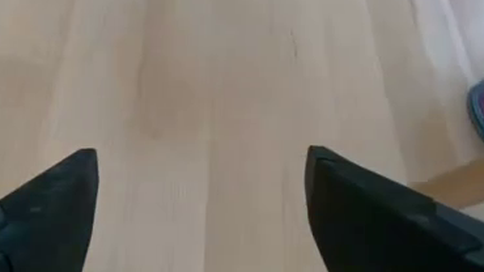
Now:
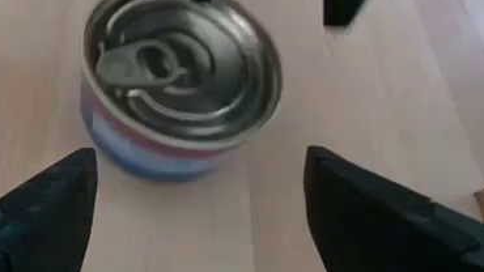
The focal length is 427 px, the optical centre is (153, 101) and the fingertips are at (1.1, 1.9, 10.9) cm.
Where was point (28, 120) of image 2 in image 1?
[29, 115]
